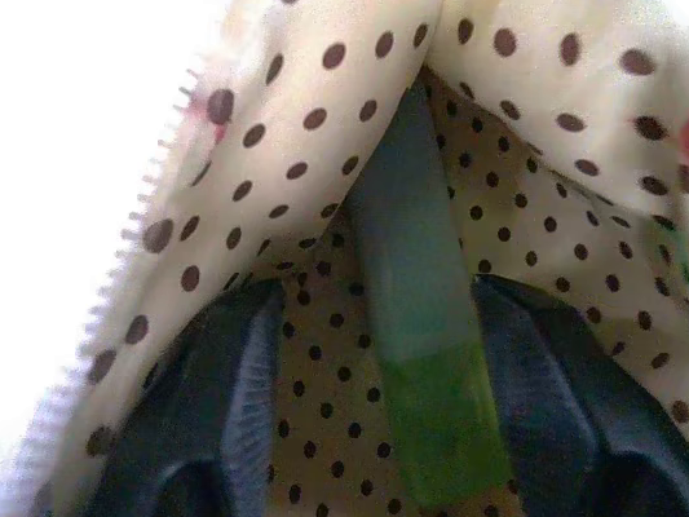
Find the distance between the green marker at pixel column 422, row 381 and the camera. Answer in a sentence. I'd say 10.8 centimeters.
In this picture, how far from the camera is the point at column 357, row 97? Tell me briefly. Depth: 8.3 centimeters.
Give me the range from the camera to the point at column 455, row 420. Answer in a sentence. It's 10.7 centimeters away.
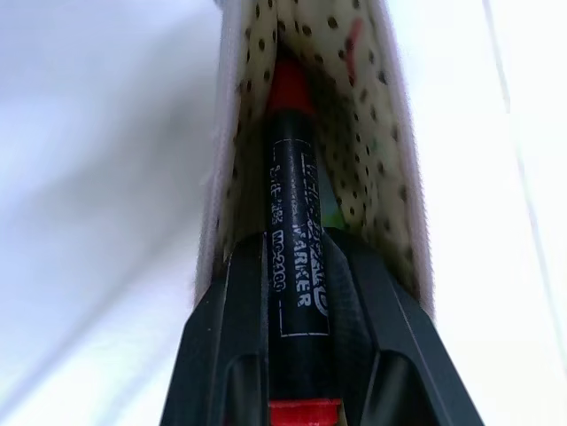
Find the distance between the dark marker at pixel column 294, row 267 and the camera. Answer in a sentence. I'd say 8.4 centimeters.
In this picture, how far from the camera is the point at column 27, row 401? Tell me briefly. Depth: 15.2 centimeters.
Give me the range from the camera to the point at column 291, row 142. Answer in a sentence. It's 10.2 centimeters away.
